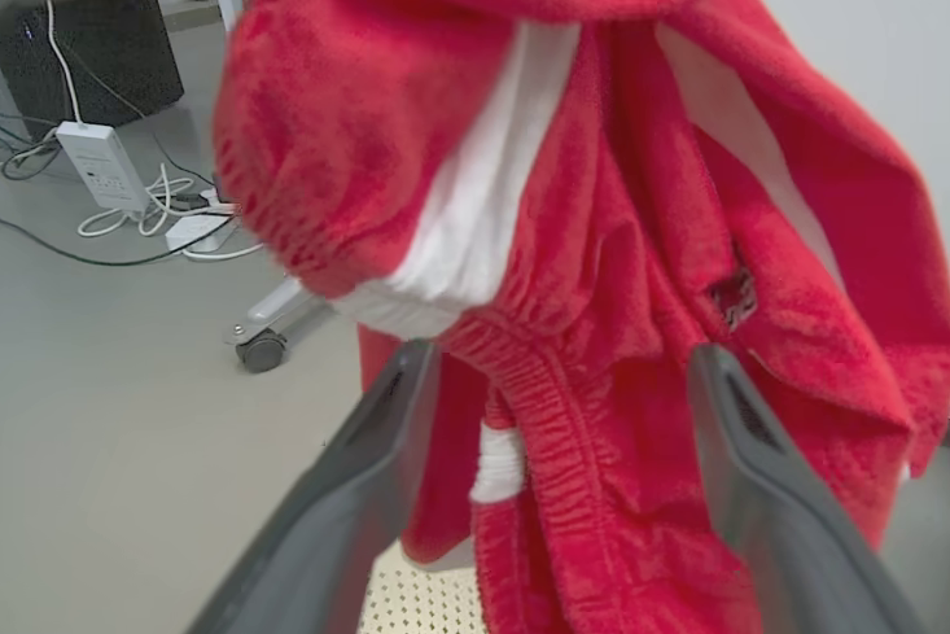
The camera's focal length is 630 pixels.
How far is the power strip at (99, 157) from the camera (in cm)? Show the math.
Physical size ≈ 19.5 cm
Edge pixels: (77, 122), (135, 213)
Apparent size = sqrt((135 - 77)^2 + (213 - 122)^2) = 108 px
Distance from the camera = focal length * physical size / apparent size = 630 * 19.5 / 108 = 113.8 cm
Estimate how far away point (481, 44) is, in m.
0.083
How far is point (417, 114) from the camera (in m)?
0.081
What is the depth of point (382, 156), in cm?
8.0
